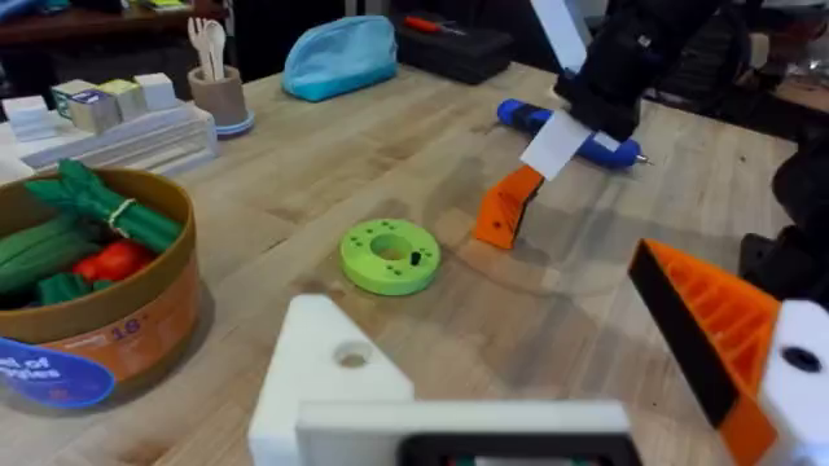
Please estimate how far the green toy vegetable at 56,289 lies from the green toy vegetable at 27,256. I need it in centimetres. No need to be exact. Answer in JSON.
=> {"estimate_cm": 3}
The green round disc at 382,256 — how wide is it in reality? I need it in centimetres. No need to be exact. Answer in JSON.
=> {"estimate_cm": 9}
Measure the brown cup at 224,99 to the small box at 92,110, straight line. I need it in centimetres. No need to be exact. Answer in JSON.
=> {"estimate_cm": 15}
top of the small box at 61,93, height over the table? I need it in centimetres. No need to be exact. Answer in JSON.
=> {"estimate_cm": 8}
